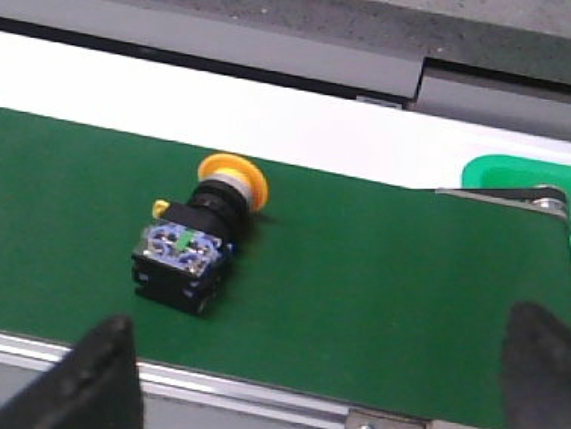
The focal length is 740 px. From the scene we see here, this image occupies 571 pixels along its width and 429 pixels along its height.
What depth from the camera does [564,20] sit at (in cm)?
54.1

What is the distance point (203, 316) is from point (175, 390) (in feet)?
0.113

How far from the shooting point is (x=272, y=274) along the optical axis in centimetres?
36.3

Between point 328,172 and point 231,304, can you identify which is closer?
point 231,304

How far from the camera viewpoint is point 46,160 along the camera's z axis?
40.4cm

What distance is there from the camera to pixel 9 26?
0.609m

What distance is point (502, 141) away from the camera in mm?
579

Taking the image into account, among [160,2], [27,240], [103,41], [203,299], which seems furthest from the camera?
[103,41]

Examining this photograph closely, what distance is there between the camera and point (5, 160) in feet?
1.313

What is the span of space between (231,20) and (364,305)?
0.976 ft

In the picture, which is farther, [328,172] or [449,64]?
[449,64]

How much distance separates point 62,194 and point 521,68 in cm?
34.5

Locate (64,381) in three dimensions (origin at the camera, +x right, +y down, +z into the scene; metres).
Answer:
(-0.026, 0.020, 0.092)

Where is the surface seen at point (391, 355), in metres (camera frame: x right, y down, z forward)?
(0.047, 0.062, 0.335)

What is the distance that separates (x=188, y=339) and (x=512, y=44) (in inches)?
13.43

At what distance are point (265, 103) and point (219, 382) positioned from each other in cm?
30.4

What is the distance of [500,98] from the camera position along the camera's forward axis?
58.1 cm

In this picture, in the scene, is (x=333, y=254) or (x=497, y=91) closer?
(x=333, y=254)

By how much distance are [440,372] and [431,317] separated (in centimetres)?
3.0

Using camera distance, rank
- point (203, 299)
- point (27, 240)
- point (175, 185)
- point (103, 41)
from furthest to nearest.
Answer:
1. point (103, 41)
2. point (175, 185)
3. point (27, 240)
4. point (203, 299)

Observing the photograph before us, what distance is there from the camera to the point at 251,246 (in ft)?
1.228

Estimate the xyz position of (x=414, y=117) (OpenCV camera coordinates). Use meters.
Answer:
(0.104, -0.078, 0.590)

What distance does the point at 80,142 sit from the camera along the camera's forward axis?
1.370ft
